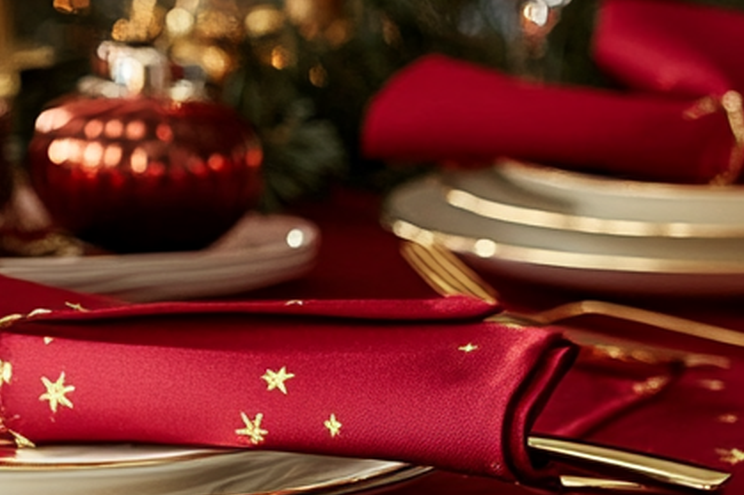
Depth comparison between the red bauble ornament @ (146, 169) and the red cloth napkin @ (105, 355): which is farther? the red bauble ornament
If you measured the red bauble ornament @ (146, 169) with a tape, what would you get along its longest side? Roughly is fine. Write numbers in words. nine centimetres
